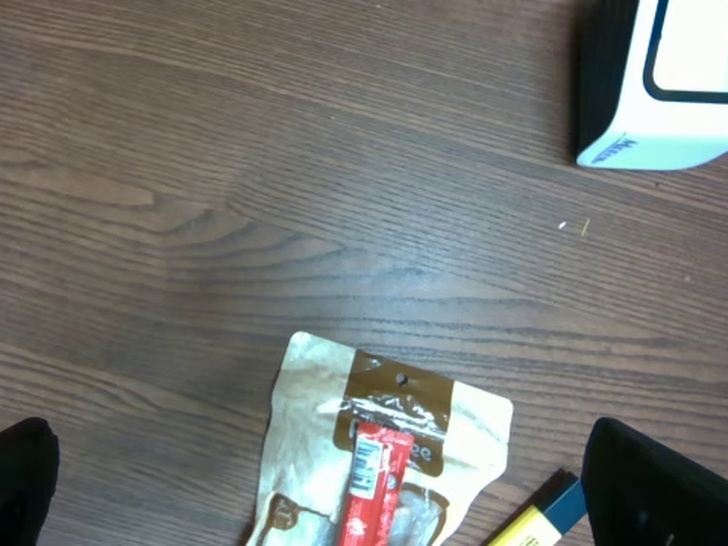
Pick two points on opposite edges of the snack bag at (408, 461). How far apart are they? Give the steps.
Actual size ≈ 15.2 cm
Endpoints: (265, 437), (498, 476)
Apparent size = √((498 − 265)² + (476 − 437)²) = 236 px
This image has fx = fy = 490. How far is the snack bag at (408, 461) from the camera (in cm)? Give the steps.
Distance from the camera = focal length × actual size ÷ apparent size = 490 × 15.2 ÷ 236 = 31.6 cm
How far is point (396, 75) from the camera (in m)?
0.337
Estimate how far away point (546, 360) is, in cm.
33.1
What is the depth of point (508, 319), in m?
0.332
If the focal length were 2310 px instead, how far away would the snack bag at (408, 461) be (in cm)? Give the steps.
Distance from the camera = focal length × actual size ÷ apparent size = 2310 × 15.2 ÷ 236 = 148.8 cm
